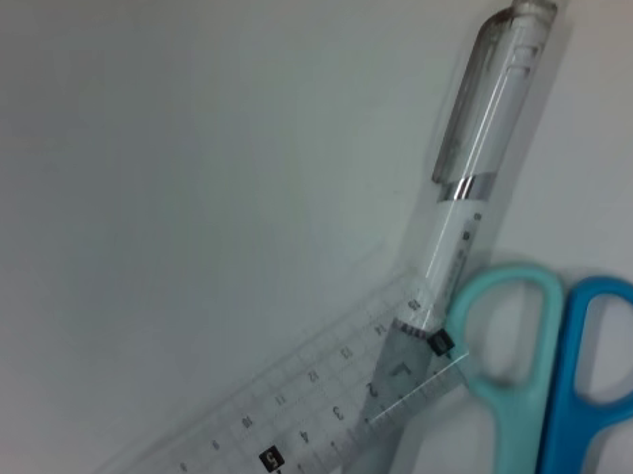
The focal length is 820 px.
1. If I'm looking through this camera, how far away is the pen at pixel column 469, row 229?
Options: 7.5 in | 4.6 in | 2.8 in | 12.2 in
7.5 in
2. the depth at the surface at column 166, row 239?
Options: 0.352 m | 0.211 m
0.211 m
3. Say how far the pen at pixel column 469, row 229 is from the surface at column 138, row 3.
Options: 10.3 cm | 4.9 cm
10.3 cm
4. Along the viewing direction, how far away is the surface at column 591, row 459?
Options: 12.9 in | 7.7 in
7.7 in
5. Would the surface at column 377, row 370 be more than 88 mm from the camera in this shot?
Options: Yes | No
Yes
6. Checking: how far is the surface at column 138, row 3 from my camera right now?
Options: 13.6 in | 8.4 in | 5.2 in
8.4 in
